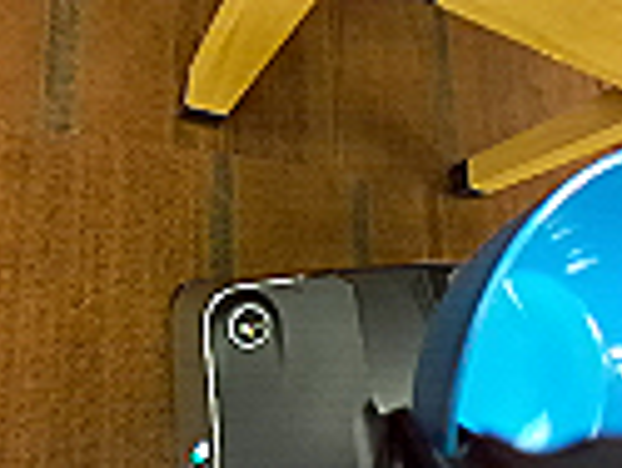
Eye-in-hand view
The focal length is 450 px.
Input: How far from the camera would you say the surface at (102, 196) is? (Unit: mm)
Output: 828 mm
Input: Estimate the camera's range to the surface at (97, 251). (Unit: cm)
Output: 80.8 cm
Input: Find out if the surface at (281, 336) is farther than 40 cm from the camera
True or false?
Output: true
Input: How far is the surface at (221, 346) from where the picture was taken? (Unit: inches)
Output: 22.6 in
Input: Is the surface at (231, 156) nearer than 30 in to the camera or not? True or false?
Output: false
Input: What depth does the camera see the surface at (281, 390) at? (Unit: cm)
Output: 59.1 cm
